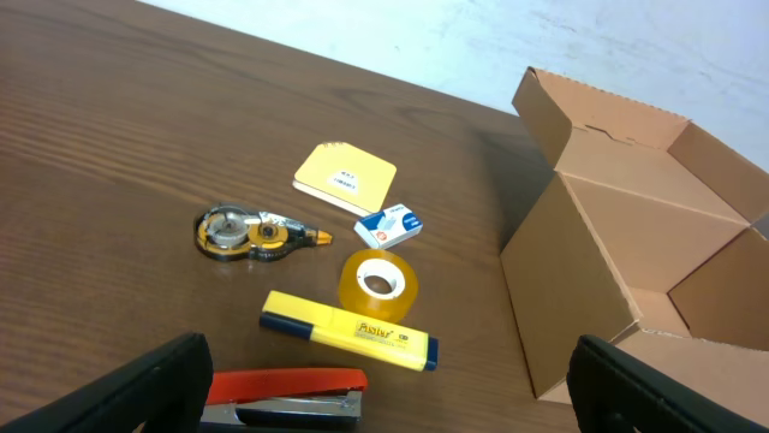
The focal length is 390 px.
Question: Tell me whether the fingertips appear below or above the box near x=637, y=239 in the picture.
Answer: Below

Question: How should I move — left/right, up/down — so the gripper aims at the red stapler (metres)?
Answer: left 0.051 / down 0.104

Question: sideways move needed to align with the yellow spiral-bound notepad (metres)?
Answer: left 0.041

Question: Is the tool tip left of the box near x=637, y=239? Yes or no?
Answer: Yes

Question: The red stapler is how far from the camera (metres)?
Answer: 0.206

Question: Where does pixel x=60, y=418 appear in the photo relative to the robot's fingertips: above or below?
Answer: Below

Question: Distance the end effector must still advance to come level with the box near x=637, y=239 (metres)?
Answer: 0.230

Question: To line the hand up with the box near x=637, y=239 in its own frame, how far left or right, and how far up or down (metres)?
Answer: right 0.222 / down 0.097

